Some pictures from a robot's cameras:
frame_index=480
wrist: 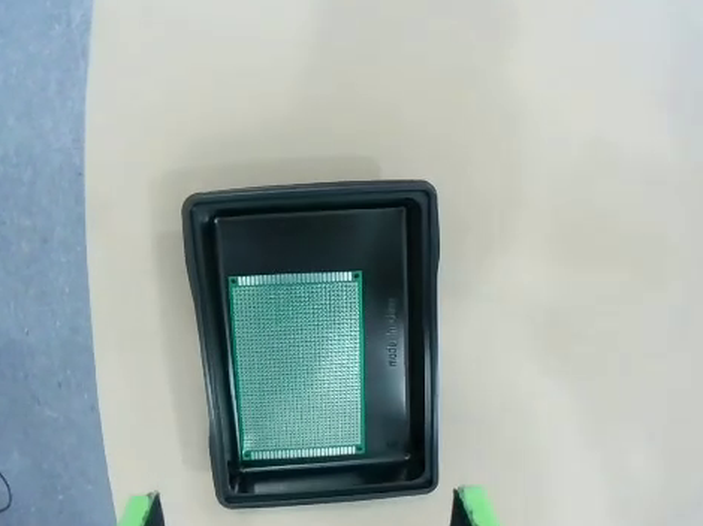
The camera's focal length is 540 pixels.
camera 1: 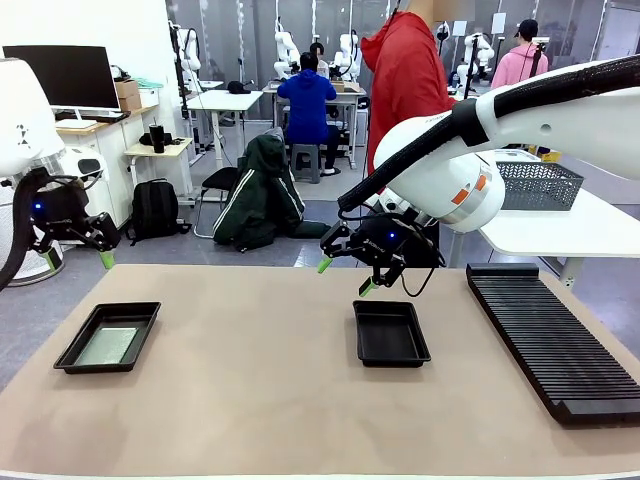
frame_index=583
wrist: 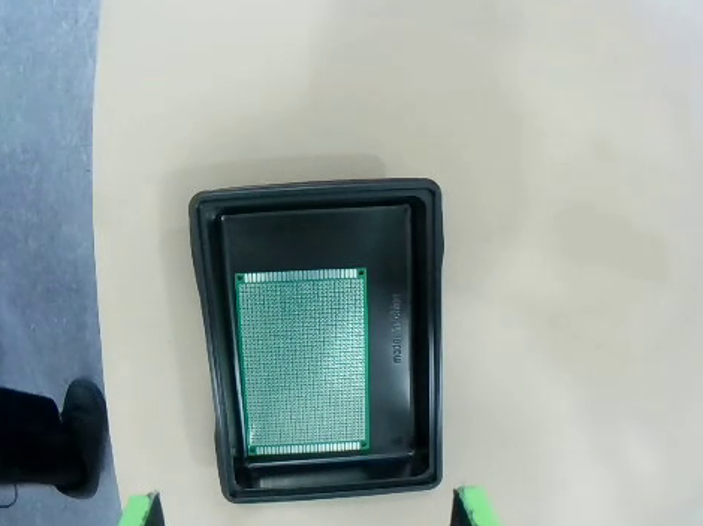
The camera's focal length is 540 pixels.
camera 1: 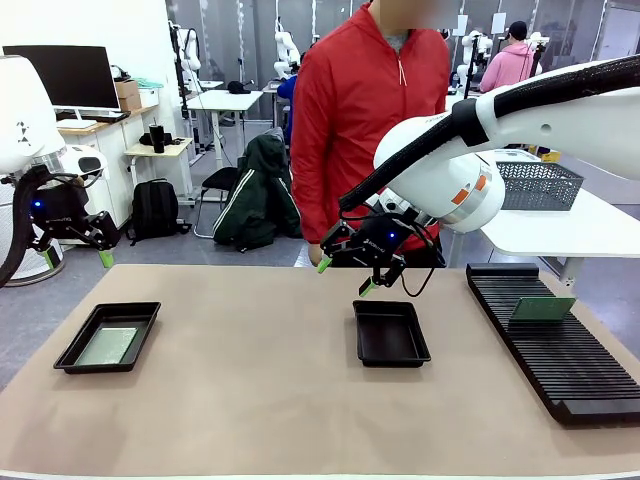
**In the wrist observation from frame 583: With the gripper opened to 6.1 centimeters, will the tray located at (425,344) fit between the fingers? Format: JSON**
{"value": false}

